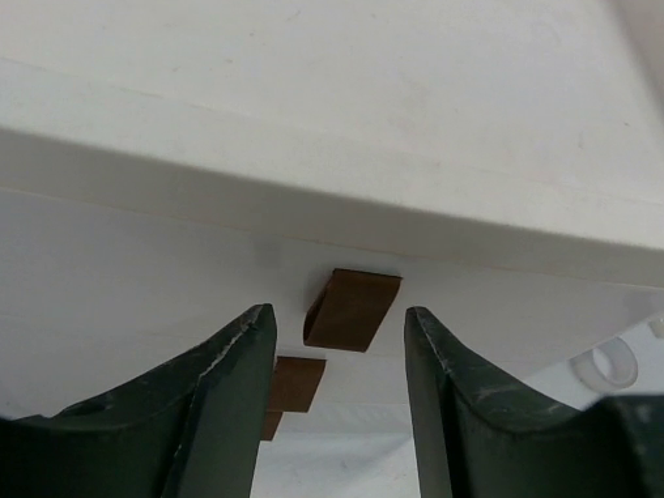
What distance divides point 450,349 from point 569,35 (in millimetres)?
155

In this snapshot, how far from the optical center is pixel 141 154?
10.8 centimetres

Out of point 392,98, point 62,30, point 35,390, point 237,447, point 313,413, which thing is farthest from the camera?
point 313,413

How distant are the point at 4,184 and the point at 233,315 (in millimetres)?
81

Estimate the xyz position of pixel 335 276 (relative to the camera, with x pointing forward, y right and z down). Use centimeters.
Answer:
(14.5, 0.1, 0.8)

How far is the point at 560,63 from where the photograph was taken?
18.5 cm

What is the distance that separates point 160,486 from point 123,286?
98mm

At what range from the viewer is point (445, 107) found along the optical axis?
0.509 feet

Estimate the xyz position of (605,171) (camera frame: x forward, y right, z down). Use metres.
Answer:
(0.163, 0.089, -0.025)

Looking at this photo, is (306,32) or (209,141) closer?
(209,141)

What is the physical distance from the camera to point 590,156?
164 mm

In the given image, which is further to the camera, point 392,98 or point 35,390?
point 35,390

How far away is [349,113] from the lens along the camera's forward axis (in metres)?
0.14

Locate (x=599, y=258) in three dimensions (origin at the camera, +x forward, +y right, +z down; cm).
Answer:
(14.5, 7.8, 0.3)

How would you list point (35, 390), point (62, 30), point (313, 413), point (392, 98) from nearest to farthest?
point (62, 30), point (392, 98), point (35, 390), point (313, 413)

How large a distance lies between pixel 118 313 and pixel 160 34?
0.09 m

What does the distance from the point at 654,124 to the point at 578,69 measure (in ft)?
0.12

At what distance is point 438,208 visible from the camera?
0.12 metres

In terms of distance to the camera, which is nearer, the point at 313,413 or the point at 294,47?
the point at 294,47

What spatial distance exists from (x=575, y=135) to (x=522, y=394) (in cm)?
11.8

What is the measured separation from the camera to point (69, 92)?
107 millimetres

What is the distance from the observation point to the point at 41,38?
0.418 ft

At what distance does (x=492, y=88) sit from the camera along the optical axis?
16.6 centimetres
